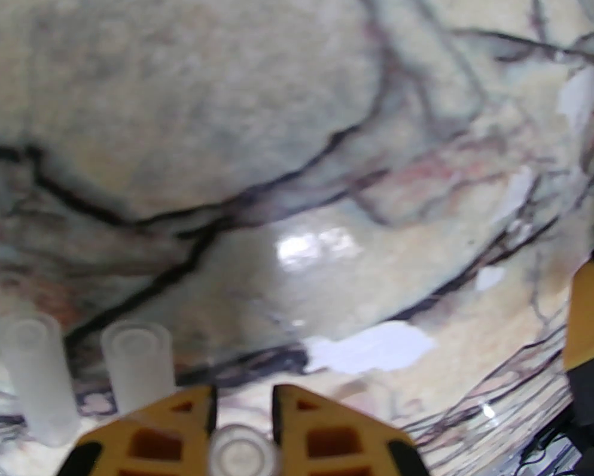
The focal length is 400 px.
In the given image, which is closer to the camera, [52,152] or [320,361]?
[52,152]

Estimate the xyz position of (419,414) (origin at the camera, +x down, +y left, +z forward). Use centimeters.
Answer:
(7.7, -5.5, 15.5)

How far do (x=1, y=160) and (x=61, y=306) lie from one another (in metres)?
0.035

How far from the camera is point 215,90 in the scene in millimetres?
67

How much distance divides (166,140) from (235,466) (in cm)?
6.1

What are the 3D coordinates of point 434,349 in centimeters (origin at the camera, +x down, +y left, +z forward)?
(4.0, -5.0, 13.2)

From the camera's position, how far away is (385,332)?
0.379 feet

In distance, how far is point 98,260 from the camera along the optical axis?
0.074 m

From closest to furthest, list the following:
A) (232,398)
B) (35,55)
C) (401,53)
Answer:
1. (35,55)
2. (401,53)
3. (232,398)

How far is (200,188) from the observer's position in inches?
2.95

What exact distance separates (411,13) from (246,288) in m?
0.071

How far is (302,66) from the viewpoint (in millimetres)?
71

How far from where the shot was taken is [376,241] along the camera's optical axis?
0.097 m

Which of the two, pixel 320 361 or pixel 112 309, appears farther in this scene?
pixel 320 361

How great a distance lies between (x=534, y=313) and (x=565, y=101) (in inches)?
3.81

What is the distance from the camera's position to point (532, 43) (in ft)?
0.293

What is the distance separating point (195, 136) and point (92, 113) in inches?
0.77

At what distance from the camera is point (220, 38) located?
0.063 metres

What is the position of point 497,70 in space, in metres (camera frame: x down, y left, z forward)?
(-0.042, -0.055, 0.089)

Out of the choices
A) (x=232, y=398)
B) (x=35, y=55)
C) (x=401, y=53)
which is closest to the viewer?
(x=35, y=55)

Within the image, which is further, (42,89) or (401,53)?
(401,53)

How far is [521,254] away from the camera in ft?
0.420

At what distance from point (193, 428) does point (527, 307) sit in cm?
14.6
